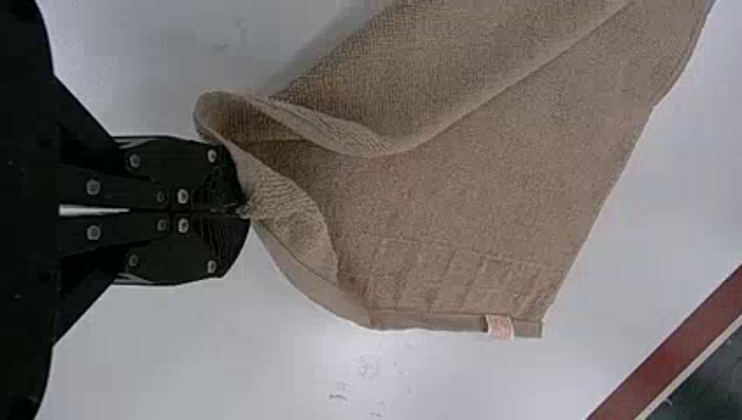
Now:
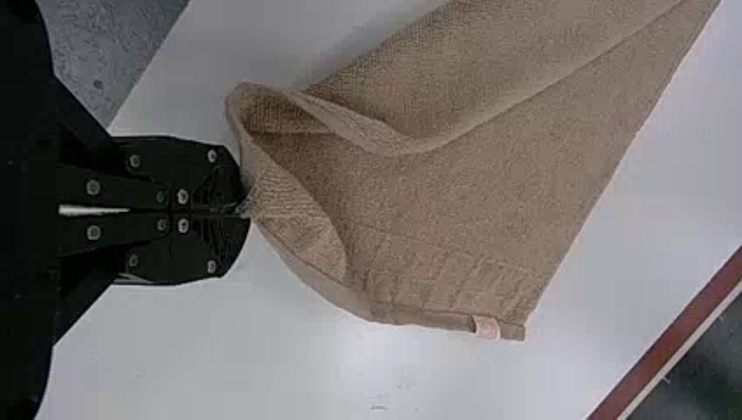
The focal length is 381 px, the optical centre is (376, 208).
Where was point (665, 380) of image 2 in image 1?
[668, 402]
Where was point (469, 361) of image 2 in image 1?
[446, 353]
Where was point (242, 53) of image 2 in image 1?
out of view
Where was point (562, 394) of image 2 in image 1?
[550, 399]
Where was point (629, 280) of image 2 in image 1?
[629, 277]
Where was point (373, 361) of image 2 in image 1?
[334, 343]
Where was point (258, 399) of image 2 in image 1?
[198, 376]
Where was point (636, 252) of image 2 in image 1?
[639, 246]
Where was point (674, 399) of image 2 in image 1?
out of view
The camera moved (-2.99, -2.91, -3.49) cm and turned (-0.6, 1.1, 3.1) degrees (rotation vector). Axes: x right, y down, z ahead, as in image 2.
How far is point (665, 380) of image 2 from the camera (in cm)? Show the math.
Same point in image 1: (668, 402)
Lens distortion: small
Without the rotation = (668, 402) rotated by (0.6, -1.1, -3.1) degrees = (665, 379)
Parallax in y = 379 - 380 = -1 px, too small to triangulate
Depth by eye ~ 247.6 cm
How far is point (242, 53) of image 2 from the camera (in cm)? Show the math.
Same point in image 1: out of view, so can't triangulate
Depth by eye ~ 26.3 cm
